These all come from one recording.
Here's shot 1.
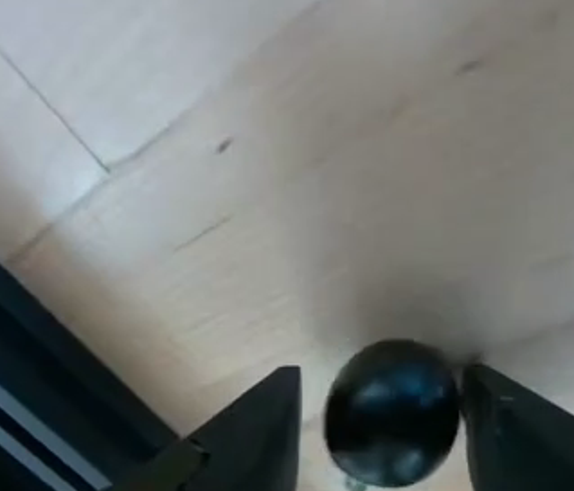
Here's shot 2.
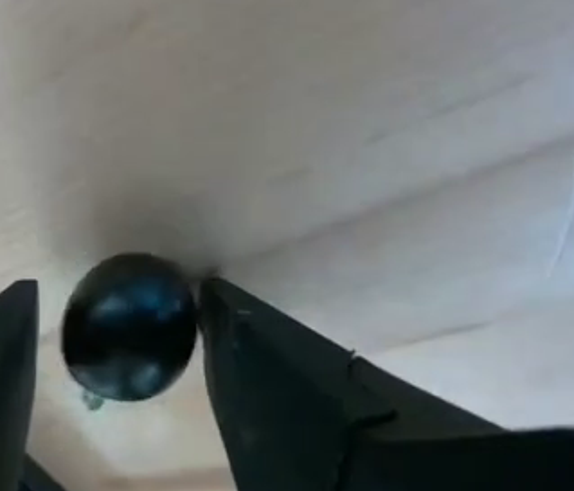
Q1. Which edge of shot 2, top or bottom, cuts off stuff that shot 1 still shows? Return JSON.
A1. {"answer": "top"}

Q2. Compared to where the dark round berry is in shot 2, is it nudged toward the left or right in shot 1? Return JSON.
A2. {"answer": "right"}

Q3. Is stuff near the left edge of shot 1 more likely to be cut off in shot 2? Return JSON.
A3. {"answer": "yes"}

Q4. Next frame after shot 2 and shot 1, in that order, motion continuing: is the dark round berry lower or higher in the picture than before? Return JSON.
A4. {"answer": "lower"}

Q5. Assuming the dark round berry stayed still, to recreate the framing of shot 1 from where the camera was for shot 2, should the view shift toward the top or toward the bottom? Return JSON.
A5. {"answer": "toward the top"}

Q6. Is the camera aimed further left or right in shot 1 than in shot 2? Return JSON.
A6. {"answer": "left"}

